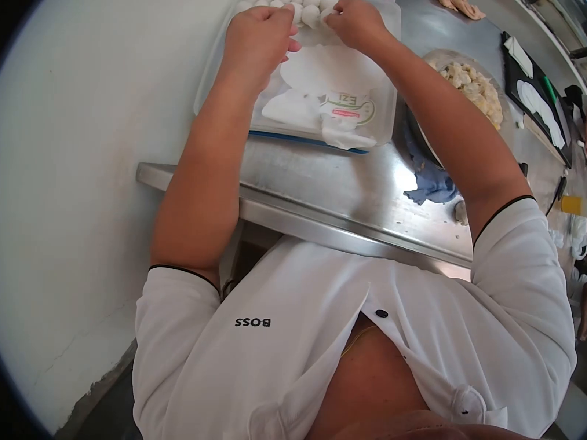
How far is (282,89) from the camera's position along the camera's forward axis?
12.18 inches

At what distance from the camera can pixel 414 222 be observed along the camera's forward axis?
44.0 centimetres

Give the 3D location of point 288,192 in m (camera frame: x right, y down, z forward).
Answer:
(-0.010, -0.053, 0.436)

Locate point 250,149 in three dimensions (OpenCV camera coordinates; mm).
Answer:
(-84, -135, 414)

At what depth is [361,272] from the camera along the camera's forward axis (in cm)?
23.4

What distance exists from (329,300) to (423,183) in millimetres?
361

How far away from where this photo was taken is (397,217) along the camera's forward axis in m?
0.443

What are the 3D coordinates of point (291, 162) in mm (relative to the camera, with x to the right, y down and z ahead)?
(-5, -108, 420)

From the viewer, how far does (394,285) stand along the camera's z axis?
204 millimetres

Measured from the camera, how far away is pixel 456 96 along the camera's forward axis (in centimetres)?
17.4

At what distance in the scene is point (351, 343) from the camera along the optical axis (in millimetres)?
164

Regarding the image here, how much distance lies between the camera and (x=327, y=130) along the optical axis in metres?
0.281

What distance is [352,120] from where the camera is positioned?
0.313 metres
